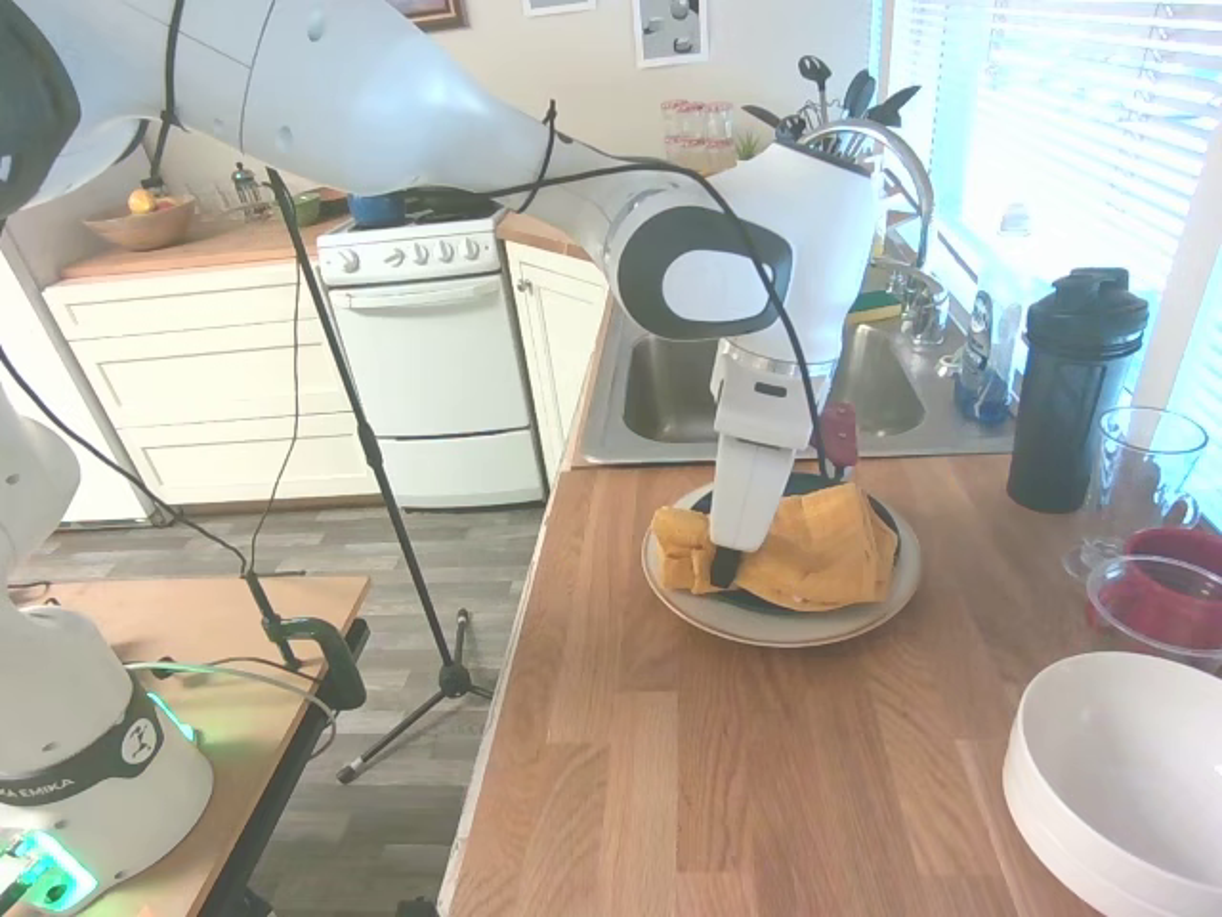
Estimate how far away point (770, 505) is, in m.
0.491
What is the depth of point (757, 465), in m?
0.487
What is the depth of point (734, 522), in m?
0.501
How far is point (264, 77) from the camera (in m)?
0.353
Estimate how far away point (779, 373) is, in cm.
50.4
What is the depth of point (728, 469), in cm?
49.1
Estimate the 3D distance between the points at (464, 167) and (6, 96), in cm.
23.9
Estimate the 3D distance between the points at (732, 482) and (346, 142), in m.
0.302
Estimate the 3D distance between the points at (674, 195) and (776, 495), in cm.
20.1
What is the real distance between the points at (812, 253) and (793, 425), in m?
0.109
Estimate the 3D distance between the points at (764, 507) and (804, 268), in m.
0.156
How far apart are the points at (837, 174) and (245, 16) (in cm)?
32.7
